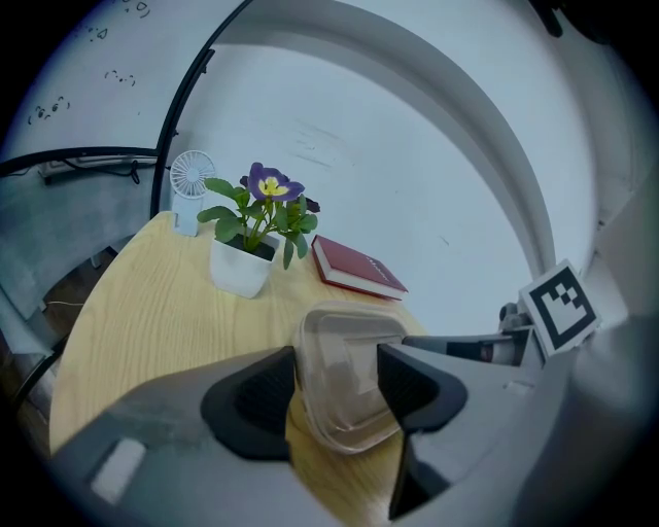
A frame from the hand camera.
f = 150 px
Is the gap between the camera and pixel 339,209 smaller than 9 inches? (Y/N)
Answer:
N
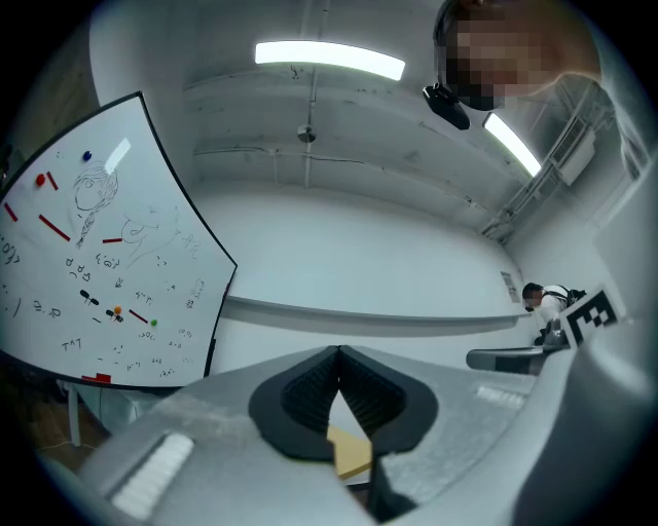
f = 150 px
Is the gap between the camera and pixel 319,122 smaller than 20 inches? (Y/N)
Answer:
N
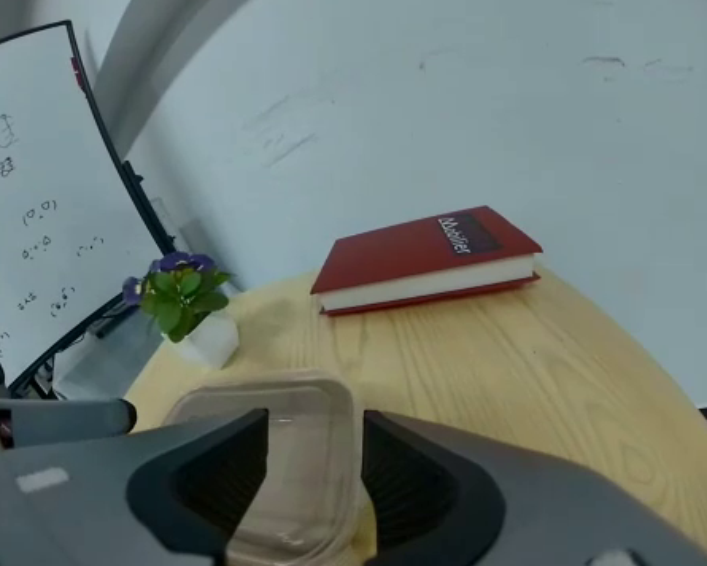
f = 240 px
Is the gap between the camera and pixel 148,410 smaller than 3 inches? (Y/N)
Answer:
N
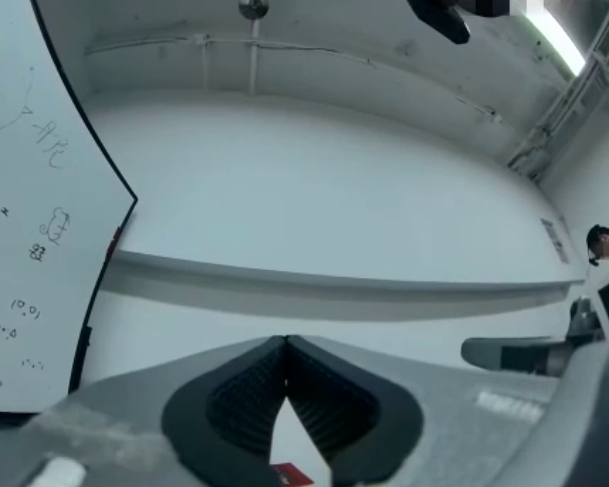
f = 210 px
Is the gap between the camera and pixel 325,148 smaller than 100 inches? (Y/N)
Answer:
Y
